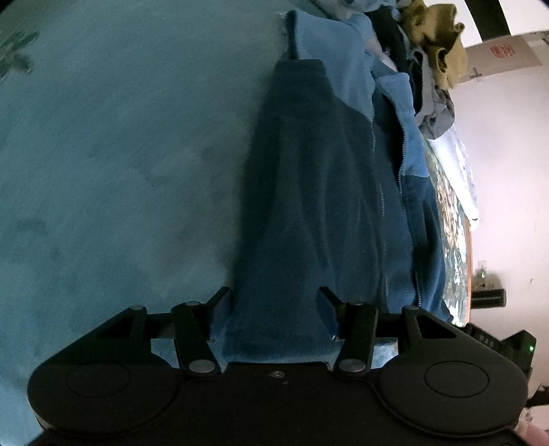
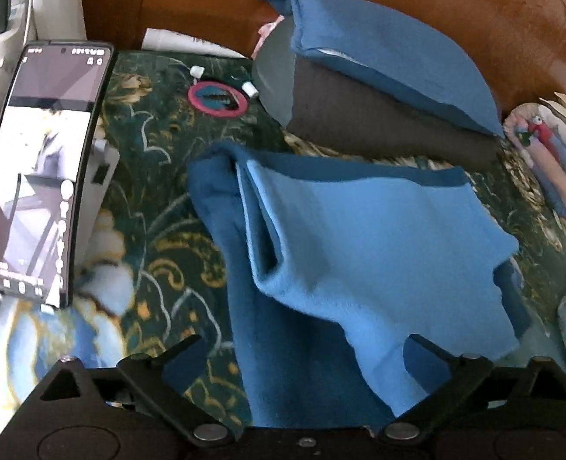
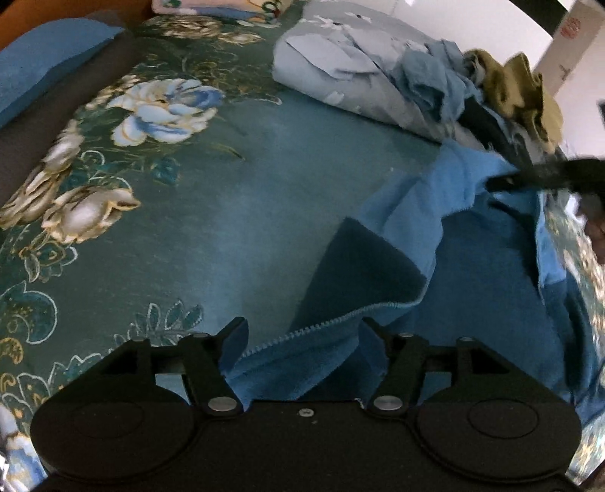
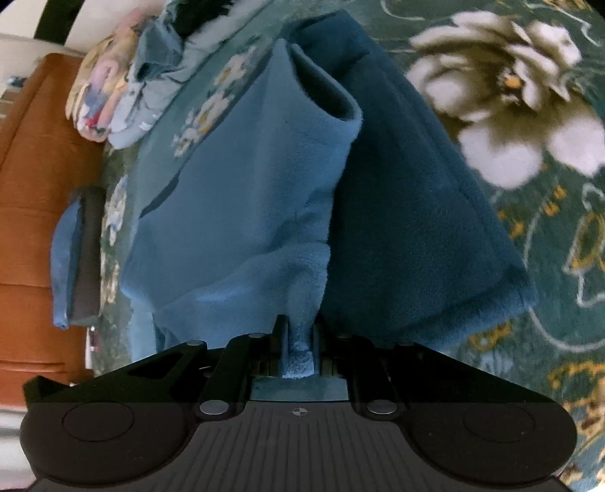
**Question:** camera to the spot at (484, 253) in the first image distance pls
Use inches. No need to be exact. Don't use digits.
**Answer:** sixty-six inches

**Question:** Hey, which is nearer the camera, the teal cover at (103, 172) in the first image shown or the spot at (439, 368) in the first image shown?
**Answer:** the spot at (439, 368) in the first image shown

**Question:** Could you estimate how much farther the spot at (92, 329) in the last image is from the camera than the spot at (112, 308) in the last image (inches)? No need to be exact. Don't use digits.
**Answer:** five inches

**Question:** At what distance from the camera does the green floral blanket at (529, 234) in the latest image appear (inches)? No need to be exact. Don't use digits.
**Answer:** four inches

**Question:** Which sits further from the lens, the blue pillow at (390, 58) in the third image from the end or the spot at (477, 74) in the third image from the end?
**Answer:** the spot at (477, 74) in the third image from the end

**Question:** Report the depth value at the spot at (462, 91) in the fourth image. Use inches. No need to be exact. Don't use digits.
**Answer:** six inches

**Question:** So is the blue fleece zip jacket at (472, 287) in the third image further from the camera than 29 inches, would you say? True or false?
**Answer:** false

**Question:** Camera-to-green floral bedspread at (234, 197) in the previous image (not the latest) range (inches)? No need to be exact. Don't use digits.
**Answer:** twelve inches

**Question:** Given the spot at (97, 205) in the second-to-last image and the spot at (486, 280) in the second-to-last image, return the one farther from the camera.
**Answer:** the spot at (486, 280) in the second-to-last image

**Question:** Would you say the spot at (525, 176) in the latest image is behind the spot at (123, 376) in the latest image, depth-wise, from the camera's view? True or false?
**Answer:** true

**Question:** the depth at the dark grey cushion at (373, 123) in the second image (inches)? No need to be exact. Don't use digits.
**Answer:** fourteen inches

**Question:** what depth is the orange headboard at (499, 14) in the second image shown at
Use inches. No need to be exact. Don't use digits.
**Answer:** seventeen inches

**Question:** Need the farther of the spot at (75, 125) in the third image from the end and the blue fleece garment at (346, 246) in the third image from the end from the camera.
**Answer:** the blue fleece garment at (346, 246) in the third image from the end

